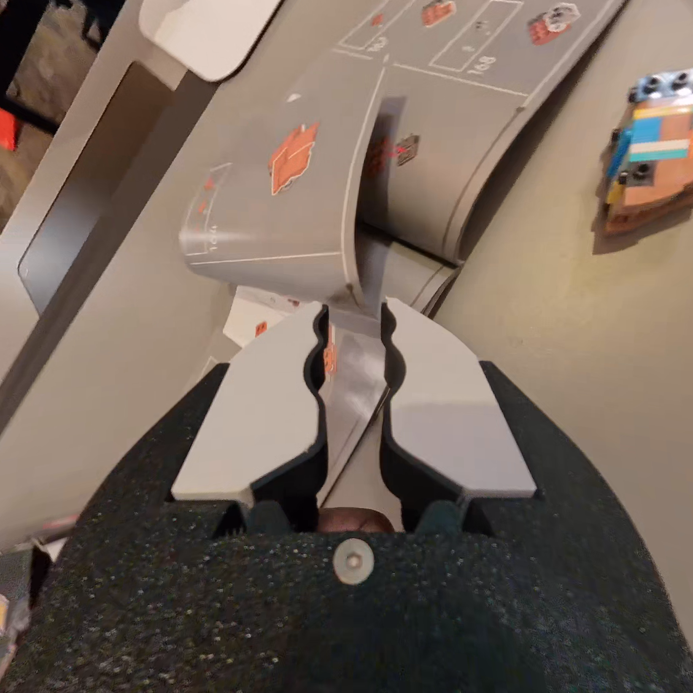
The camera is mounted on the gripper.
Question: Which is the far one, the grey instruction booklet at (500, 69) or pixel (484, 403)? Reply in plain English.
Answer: Comparing pixel (484, 403) and the grey instruction booklet at (500, 69), the more distant object is the grey instruction booklet at (500, 69).

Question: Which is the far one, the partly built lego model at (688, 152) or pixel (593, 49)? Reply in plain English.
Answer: Comparing pixel (593, 49) and the partly built lego model at (688, 152), the more distant object is pixel (593, 49).

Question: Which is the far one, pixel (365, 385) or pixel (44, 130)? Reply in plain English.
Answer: Comparing pixel (44, 130) and pixel (365, 385), the more distant object is pixel (44, 130).

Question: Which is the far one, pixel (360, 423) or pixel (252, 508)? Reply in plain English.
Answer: Comparing pixel (252, 508) and pixel (360, 423), the more distant object is pixel (360, 423).

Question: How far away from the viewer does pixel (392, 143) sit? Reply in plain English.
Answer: The distance from the camera to pixel (392, 143) is 149mm.

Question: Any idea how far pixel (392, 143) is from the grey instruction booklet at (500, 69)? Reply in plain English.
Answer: The real-world distance between pixel (392, 143) and the grey instruction booklet at (500, 69) is approximately 57mm.

